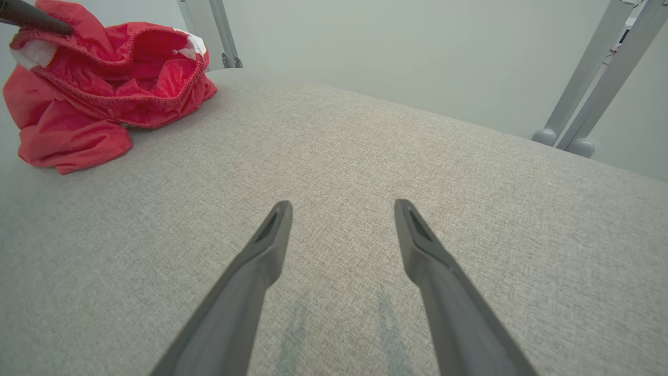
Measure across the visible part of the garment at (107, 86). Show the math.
Real size ~ 16.8 cm
Opposite edges: (87, 168), (124, 23)
Size in the image = sqrt((124 - 87)**2 + (168 - 23)**2) = 150 px
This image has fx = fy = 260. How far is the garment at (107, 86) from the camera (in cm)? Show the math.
Depth = focal length * real size / size in the image = 260 * 16.8 / 150 = 29.1 cm
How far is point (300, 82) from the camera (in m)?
0.43
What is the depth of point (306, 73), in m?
0.80
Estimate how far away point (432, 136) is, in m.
0.28
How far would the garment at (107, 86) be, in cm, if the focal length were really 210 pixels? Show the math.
Depth = focal length * real size / size in the image = 210 * 16.8 / 150 = 23.5 cm
